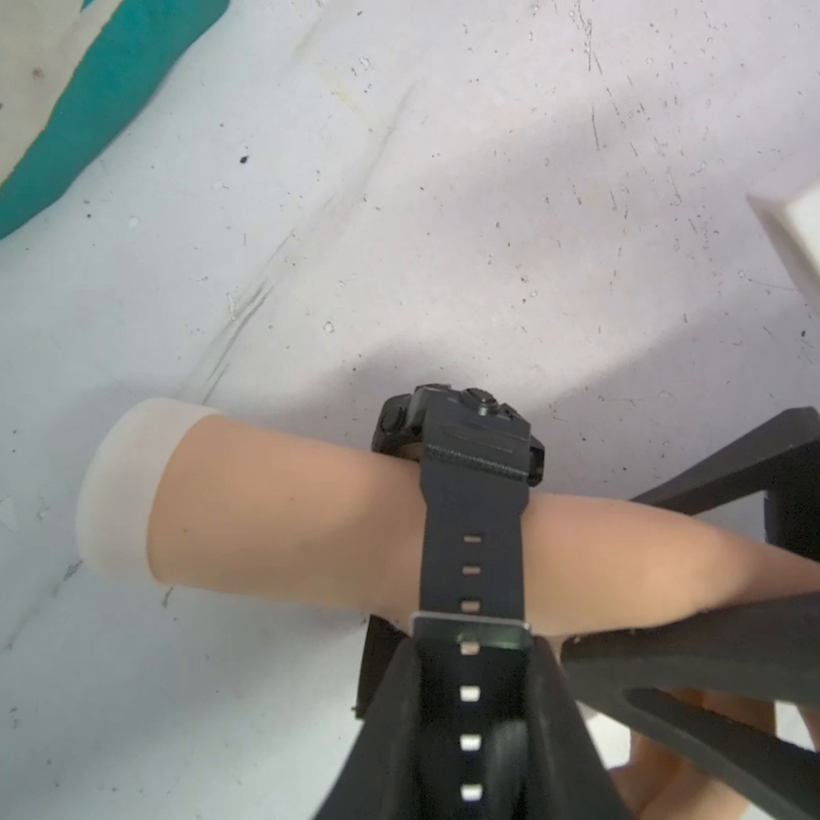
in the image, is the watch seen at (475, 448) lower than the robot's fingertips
no
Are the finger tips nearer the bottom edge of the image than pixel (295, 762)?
no
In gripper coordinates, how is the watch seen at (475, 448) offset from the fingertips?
0.0 centimeters to the left, 2.6 centimeters up, 3.7 centimeters forward
